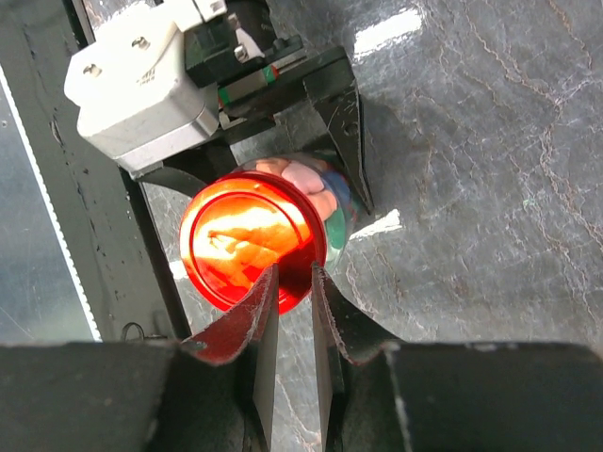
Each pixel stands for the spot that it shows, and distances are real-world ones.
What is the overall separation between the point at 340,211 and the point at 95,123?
12.8 centimetres

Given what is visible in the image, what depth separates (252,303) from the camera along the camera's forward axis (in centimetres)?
10.8

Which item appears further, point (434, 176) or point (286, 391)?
point (286, 391)

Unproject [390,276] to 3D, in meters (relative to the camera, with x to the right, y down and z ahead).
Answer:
(0.067, 0.036, 0.270)

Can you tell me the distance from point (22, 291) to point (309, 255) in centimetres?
48.6

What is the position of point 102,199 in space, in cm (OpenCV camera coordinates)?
(-20.1, -2.8, 37.3)

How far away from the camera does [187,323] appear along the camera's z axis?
0.373 meters

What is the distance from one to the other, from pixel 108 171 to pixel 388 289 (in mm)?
288

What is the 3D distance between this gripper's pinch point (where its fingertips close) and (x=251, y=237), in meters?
0.024

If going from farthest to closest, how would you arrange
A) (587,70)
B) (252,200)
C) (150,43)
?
1. (587,70)
2. (252,200)
3. (150,43)

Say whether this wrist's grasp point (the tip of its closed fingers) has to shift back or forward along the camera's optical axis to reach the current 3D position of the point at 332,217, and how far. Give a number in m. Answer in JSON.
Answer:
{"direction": "forward", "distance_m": 0.045}

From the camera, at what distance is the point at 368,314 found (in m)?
0.283

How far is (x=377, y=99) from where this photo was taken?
247 mm

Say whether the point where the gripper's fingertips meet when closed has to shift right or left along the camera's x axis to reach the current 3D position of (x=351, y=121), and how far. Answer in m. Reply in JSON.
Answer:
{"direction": "right", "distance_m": 0.029}

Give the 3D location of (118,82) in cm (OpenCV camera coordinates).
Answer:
(-5.8, -4.7, 11.8)

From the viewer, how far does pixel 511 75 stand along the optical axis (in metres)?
0.214

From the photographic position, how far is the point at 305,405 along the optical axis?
327 millimetres

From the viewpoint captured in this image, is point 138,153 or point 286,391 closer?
point 138,153

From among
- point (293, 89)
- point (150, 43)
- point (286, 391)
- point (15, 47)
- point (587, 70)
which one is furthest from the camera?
point (15, 47)

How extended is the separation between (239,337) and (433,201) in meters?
0.197

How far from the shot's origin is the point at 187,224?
0.520 feet

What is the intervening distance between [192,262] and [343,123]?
102 millimetres

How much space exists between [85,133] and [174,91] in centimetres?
3.4

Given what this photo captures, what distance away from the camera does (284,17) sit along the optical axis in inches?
10.25

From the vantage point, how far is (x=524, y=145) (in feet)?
0.717

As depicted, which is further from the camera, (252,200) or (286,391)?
(286,391)

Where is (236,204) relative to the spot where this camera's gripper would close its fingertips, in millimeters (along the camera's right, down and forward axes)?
(-24, -30, 1)
